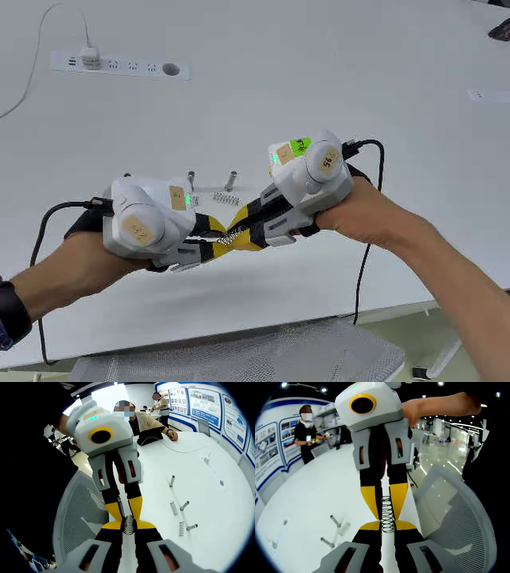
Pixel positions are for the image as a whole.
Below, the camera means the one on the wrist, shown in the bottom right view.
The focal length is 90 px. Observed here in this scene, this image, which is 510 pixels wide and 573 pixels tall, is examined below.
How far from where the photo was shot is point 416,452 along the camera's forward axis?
0.987 metres

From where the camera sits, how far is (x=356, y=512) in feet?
0.967

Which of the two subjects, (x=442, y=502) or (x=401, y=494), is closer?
(x=401, y=494)

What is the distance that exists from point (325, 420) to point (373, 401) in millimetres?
3209

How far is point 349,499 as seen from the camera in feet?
1.153

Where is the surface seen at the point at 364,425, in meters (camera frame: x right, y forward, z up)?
(-0.023, 0.101, 0.067)

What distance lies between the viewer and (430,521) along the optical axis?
0.238 m

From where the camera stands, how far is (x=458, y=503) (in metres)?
0.174

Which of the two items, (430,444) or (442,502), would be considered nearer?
(442,502)

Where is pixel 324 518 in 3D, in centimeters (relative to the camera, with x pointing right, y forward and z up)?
(-21.9, 25.9, -15.3)

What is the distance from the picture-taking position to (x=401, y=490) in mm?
95

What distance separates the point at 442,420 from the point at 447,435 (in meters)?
1.123

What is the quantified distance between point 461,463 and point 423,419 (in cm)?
402.5

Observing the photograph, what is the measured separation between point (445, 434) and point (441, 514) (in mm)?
6396

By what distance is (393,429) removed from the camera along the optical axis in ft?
0.328

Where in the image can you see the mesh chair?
(459, 515)

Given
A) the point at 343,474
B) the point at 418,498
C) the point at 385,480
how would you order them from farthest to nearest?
the point at 343,474, the point at 385,480, the point at 418,498

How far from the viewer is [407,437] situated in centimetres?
9.6
